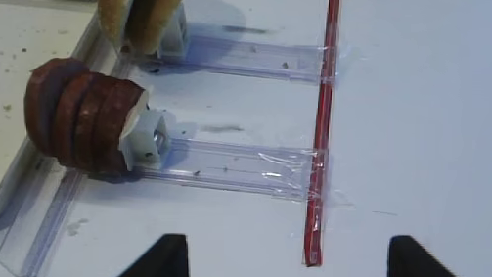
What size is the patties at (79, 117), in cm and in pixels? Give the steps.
Physical span ≈ 6.2 cm
Opposite edges: (66, 166), (92, 72)
Span in pixels = sqrt((92 - 66)^2 + (166 - 72)^2) = 98 px
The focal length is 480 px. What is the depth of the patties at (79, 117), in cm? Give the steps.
Depth = focal length * physical span / span in pixels = 480 * 6.2 / 98 = 30.4 cm
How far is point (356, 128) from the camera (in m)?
0.37
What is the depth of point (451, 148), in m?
0.36
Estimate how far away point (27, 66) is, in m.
0.39
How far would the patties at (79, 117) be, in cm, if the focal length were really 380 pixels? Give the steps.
Depth = focal length * physical span / span in pixels = 380 * 6.2 / 98 = 24.0 cm
